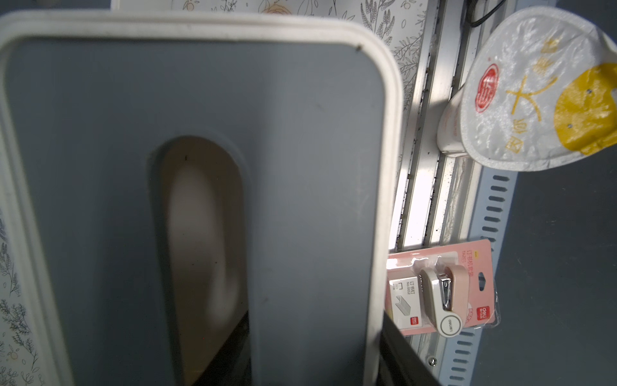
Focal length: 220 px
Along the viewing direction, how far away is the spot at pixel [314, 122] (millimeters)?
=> approximately 61 millimeters
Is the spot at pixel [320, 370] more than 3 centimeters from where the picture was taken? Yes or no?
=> yes
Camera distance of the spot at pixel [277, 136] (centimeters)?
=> approximately 6.1 centimeters
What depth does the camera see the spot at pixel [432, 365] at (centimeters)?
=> approximately 26.0 centimeters
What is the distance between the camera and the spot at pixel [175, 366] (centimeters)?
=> approximately 7.9 centimeters
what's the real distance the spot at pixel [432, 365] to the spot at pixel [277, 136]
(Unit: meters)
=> approximately 0.328 meters
